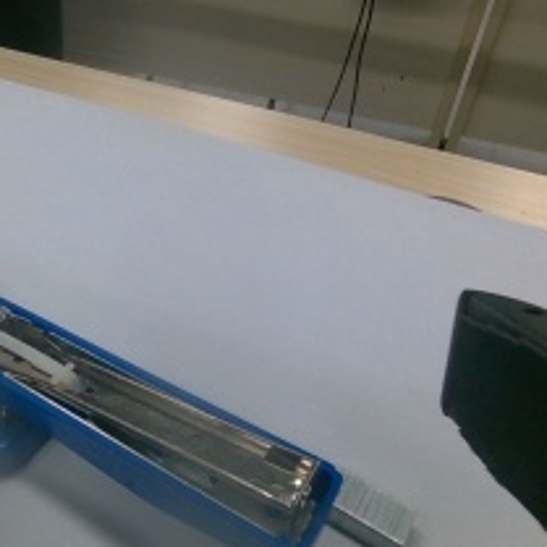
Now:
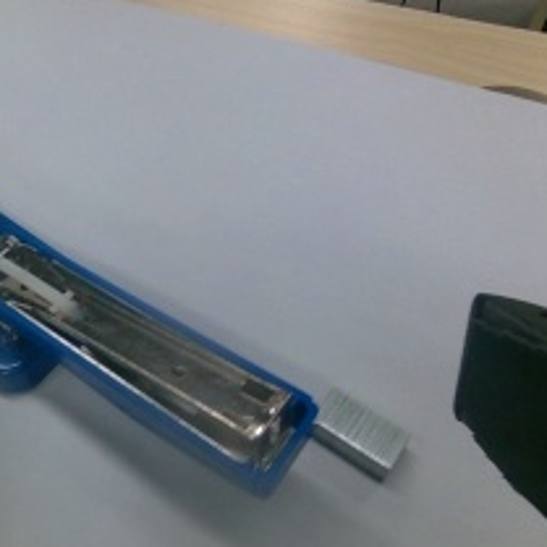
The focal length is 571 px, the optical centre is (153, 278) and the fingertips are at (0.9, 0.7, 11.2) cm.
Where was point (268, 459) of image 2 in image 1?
[297, 532]
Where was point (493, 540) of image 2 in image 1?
out of view
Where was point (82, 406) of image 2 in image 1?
[76, 490]
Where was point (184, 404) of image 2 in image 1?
[206, 474]
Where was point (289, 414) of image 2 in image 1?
[316, 484]
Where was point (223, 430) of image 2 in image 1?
[252, 501]
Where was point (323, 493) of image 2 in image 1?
out of view
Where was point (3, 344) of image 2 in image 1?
out of view
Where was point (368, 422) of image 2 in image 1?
[373, 500]
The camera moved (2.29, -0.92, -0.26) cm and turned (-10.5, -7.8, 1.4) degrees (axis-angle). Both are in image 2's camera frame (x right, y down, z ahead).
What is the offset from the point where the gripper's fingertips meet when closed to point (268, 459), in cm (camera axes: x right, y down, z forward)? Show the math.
Same point in image 1: (297, 532)
Lens distortion: small
With the camera's turn undone = (297, 532) rotated by (10.5, 7.8, -1.4) degrees = (376, 419)
Disparity in x = 376 − 268 = 108 px
Pixels from centre = 376 − 153 = 223 px
Depth = (focal length × move right − pixels from centre × move ahead) / disparity = (571 × 2.29 − 223 × (-0.26)) / 108 = (1307.59 − (-57.98)) / 108 = 1365.57 / 108 = 12.6 cm
Right of the camera = (x − centre x) × depth / focal length = (268 − 153) × 12.6 / 571 = 2.5 cm
Down from the camera = (y − centre y) × depth / focal length = (459 − 278) × 12.6 / 571 = 4.0 cm
Offset = (right, down, depth) − fingertips = (2.5, 4.0, 12.6) − (0.9, 0.7, 11.2) = (1.6, 3.3, 1.4) cm
Between the fingers? no
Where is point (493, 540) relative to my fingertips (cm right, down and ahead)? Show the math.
Same point in image 1: out of view, so can't triangulate
Depth ≈ 13.6 cm
Right of the camera = (x − centre x) × depth / focal length = (493 − 153) × 13.6 / 571 = 8.1 cm
Down from the camera = (y − centre y) × depth / focal length = (540 − 278) × 13.6 / 571 = 6.2 cm
Offset = (right, down, depth) − fingertips = (8.1, 6.2, 13.6) − (0.9, 0.7, 11.2) = (7.2, 5.5, 2.4) cm
Between the fingers? no
